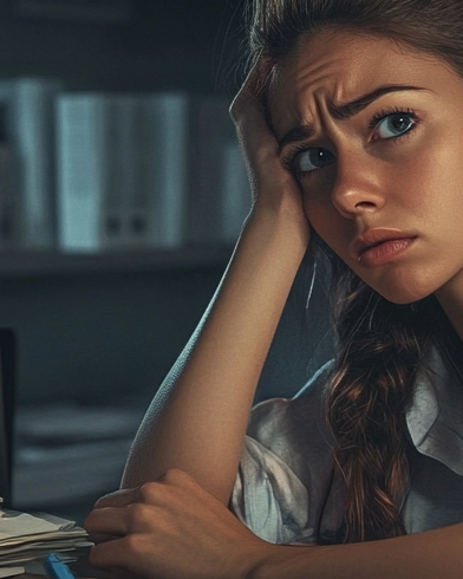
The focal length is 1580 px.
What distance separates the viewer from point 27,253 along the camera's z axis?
8.80 ft

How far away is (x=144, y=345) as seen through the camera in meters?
3.27

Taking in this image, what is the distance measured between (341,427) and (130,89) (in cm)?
179

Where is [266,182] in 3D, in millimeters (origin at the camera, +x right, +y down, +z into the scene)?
(34, -103, 1527)

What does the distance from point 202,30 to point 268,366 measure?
5.62ft

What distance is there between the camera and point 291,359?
179cm

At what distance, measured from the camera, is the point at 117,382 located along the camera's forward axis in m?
3.23

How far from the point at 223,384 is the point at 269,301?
0.34 ft

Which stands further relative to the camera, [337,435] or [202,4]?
[202,4]

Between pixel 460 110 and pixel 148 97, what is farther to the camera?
pixel 148 97

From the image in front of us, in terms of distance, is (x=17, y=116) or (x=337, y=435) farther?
(x=17, y=116)

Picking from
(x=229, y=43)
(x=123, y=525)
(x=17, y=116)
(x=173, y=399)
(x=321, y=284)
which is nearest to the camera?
(x=123, y=525)

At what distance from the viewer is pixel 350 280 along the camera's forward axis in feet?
5.32

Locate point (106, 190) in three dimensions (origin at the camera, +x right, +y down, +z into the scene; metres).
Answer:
(-0.21, -0.17, 2.76)

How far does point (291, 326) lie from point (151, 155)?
46.2 inches

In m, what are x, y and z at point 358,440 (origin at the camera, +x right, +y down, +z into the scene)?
(0.12, 0.14, 1.50)

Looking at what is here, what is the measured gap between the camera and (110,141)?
9.04 ft

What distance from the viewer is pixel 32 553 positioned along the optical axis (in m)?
1.21

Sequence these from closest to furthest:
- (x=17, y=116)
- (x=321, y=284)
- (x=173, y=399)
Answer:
1. (x=173, y=399)
2. (x=321, y=284)
3. (x=17, y=116)

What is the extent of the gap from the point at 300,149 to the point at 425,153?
0.16 m

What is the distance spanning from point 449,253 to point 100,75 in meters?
1.90

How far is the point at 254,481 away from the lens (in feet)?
4.81

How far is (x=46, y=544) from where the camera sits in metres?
1.23
